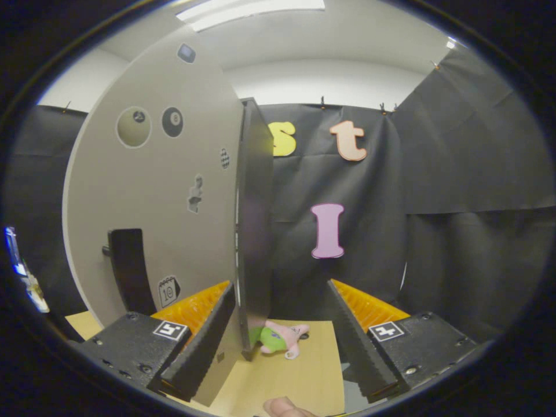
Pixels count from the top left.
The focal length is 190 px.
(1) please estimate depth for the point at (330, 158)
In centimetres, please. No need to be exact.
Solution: 93 cm
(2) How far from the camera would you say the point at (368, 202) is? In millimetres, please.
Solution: 898 mm
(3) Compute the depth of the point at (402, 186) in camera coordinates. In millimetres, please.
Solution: 851 mm
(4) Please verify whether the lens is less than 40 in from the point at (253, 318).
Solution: yes
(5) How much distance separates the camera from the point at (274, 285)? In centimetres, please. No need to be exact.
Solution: 95 cm
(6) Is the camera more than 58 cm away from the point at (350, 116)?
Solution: yes
